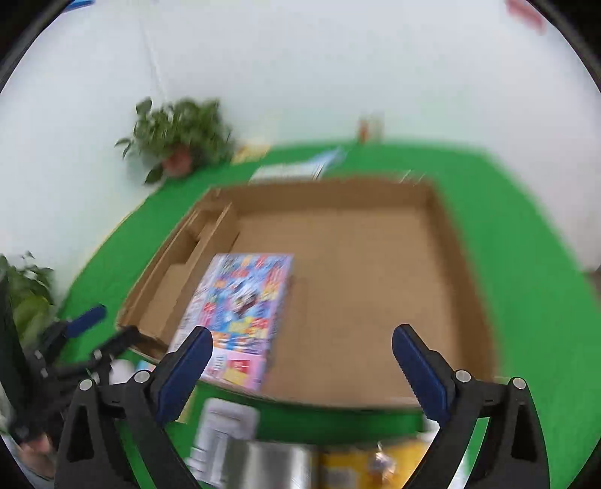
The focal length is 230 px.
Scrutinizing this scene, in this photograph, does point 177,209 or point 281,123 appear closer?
point 177,209

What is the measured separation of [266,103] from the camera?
2.297 ft

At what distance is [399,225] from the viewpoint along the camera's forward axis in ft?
1.20

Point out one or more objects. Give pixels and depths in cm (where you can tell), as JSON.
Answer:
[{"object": "tray", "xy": [338, 187], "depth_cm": 38.7}, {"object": "metal can", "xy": [278, 466]}]

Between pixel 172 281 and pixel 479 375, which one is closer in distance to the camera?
pixel 479 375

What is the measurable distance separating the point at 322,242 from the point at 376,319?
0.518ft

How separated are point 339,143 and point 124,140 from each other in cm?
82.2

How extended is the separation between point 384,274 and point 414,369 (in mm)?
230

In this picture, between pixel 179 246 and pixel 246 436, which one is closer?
pixel 246 436

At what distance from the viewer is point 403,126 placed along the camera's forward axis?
2.196ft

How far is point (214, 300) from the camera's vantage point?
0.896ft

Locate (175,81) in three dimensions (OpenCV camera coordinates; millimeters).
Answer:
(-536, -751, 637)

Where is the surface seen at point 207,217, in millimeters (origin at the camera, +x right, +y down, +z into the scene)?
(-176, -79, 398)

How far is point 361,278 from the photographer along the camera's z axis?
0.30 meters

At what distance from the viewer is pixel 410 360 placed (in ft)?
0.28

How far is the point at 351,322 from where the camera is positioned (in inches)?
10.19

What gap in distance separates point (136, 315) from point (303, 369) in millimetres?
229

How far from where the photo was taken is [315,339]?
0.25 m
